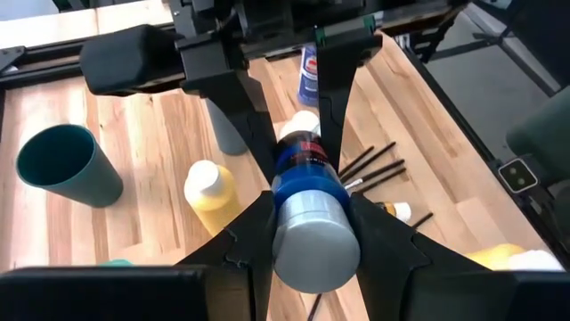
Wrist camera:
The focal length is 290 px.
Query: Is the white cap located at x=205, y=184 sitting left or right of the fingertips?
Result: For alignment with the white cap located at x=205, y=184, the direction of travel is left.
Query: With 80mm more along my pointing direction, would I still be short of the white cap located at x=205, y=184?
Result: Yes.
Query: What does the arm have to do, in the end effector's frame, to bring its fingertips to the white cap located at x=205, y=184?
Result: Using the gripper's own axes, the move from the fingertips to the white cap located at x=205, y=184 is 85mm to the left, 52mm down and 143mm forward.
